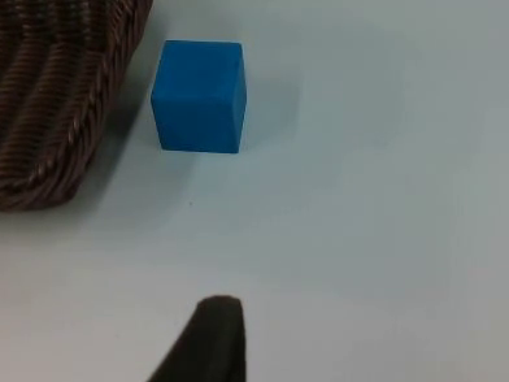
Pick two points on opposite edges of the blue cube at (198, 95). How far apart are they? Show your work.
Physical size ≈ 6.8 cm
Edges: (196, 151), (200, 42)
Apparent size = sqrt((200 - 196)^2 + (151 - 42)^2) = 109 px
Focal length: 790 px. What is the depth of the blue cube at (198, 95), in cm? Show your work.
Depth = focal length * physical size / apparent size = 790 * 6.8 / 109 = 49.3 cm
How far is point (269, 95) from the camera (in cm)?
52.5
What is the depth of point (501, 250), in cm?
44.2
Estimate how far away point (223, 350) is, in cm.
9.6
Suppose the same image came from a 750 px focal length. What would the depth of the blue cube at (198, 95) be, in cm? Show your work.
Depth = focal length * physical size / apparent size = 750 * 6.8 / 109 = 46.8 cm
